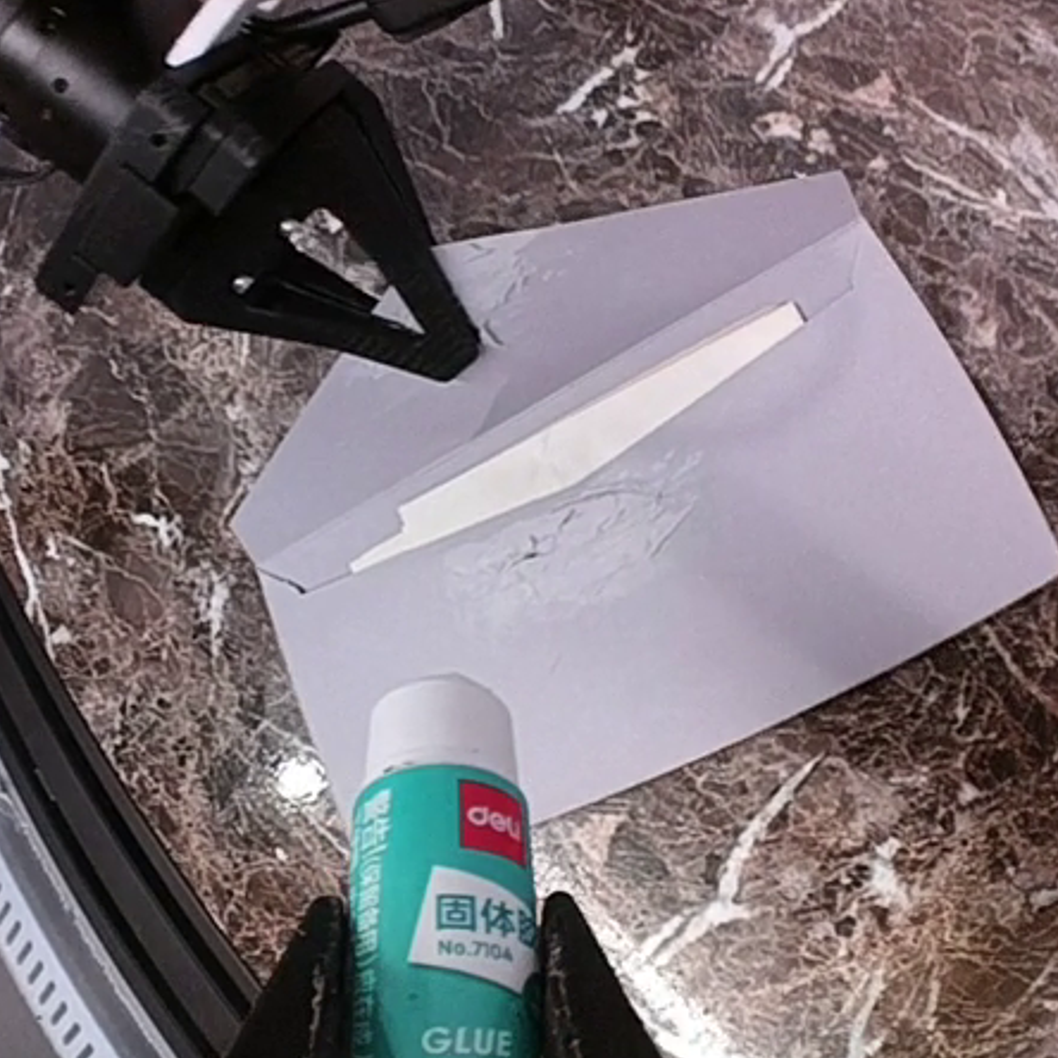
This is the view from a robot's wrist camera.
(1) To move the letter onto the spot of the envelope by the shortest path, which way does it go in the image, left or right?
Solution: Right
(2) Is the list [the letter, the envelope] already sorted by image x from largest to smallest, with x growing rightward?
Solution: No
